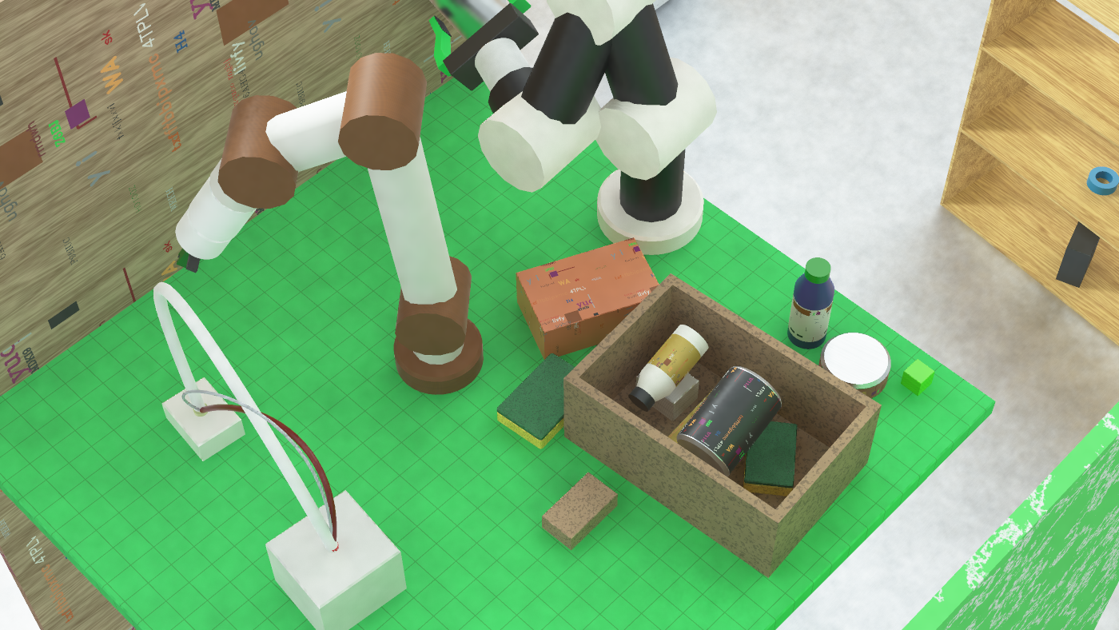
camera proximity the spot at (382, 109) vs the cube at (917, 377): spot at (382, 109)
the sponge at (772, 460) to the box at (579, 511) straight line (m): 0.2
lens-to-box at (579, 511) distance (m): 2.0
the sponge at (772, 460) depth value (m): 2.0
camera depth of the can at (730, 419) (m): 1.9
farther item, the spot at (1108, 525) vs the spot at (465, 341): spot at (465, 341)
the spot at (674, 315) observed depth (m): 2.1
